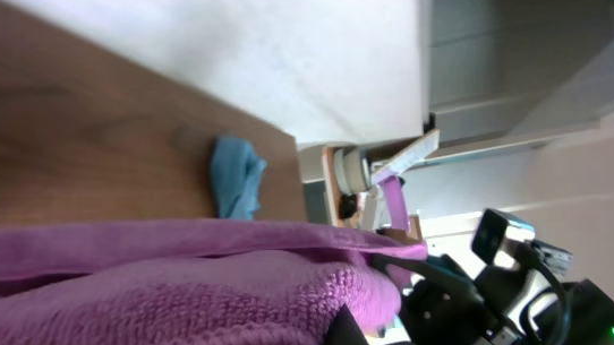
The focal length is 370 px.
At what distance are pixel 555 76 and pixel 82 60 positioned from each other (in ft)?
7.932

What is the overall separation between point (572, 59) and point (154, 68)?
2.367 metres

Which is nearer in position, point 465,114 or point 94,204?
point 94,204

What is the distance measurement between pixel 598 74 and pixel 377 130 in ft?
5.330

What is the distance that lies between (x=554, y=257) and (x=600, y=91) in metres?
2.385

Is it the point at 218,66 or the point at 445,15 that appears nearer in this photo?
the point at 218,66

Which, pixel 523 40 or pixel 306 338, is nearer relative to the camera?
pixel 306 338

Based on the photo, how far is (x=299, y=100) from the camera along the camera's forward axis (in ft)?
2.677

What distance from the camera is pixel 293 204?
94.7 cm

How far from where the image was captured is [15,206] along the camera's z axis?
302 mm

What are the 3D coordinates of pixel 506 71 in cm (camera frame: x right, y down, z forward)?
(116.1, -58.5, 211.5)

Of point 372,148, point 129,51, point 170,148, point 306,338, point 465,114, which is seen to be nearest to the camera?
point 306,338

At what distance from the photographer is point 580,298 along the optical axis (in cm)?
28.6

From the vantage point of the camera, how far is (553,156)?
2.921 meters

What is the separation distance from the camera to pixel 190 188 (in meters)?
0.536

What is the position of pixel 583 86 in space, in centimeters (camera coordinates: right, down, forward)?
(159.1, -49.5, 207.5)

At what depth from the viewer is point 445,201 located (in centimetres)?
312.2

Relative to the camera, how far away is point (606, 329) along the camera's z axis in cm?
27.2

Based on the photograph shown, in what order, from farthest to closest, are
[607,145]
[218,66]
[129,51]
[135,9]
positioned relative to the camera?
[607,145]
[218,66]
[129,51]
[135,9]

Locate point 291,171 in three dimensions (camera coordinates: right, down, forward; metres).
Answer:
(-0.040, -0.003, 0.976)

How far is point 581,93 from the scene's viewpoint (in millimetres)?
2082

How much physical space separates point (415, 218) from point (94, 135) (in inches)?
83.71

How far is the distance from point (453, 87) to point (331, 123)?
1.409m
